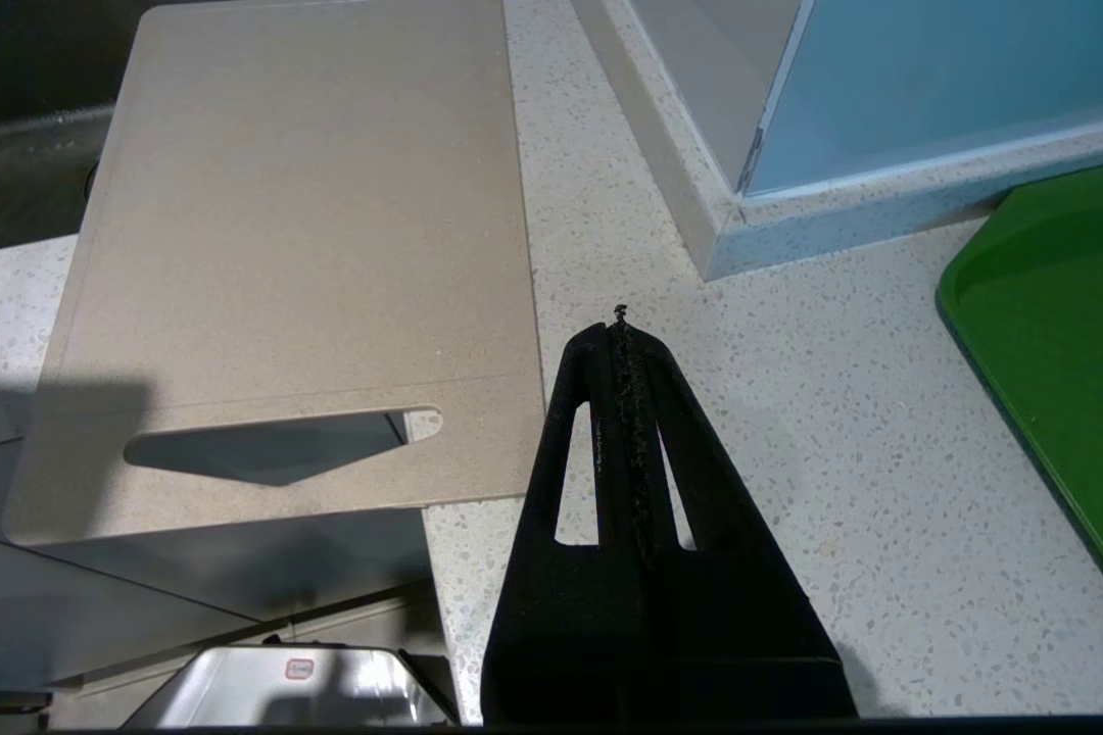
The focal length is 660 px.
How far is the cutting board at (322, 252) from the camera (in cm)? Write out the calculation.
True span: about 26.0 cm
Opposite edges: (68, 279), (524, 232)
Apparent span = sqrt((524 - 68)^2 + (279 - 232)^2) = 458 px
Distance from the camera = focal length * true span / apparent span = 660 * 26.0 / 458 = 37.5 cm
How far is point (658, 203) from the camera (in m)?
0.395
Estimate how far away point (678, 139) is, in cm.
36.0
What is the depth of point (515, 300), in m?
0.354
